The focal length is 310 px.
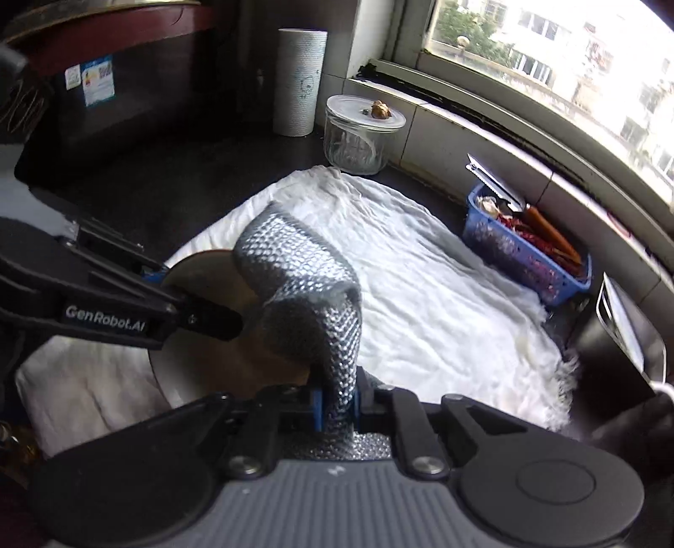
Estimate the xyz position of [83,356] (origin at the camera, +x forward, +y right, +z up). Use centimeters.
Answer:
(18.2, -19.6, -4.6)

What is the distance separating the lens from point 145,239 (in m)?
0.267

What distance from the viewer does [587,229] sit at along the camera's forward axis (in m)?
0.286

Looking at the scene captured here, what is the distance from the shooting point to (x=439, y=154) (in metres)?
0.377

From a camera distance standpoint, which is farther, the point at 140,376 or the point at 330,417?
the point at 140,376

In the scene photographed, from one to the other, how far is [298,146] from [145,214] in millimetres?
240

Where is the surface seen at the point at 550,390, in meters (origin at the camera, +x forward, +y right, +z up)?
(0.226, 0.192, -0.084)

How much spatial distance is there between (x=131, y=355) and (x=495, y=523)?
0.237m

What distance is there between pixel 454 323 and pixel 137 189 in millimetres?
383

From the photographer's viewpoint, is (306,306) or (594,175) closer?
(306,306)

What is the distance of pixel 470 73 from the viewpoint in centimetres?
35.0

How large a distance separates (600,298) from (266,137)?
19.23 inches

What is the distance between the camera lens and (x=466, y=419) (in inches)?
2.93

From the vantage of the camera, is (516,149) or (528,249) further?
(516,149)

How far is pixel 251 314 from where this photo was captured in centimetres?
15.6

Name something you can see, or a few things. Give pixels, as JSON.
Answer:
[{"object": "silver mesh scrubbing cloth", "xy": [308, 287]}]

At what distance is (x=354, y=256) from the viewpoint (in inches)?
11.41

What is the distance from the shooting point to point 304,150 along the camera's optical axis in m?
0.417
